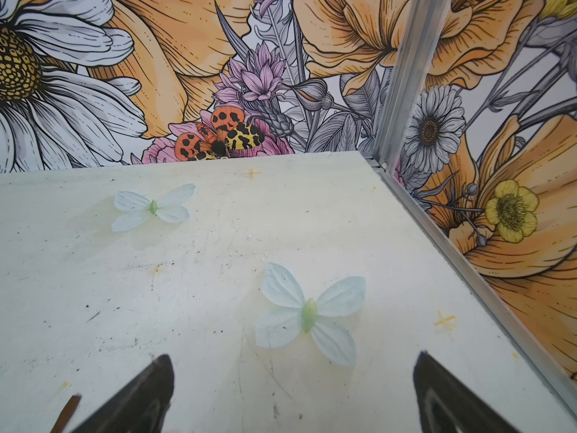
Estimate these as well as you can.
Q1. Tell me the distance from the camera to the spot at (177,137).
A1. 41.1 centimetres

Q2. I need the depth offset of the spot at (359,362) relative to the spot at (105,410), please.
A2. 12.0 centimetres

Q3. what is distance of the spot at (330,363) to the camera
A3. 18.6 centimetres

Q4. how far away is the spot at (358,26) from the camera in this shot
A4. 36.5 centimetres

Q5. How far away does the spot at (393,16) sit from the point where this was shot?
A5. 36.4 centimetres

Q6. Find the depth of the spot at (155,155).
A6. 42.1 centimetres

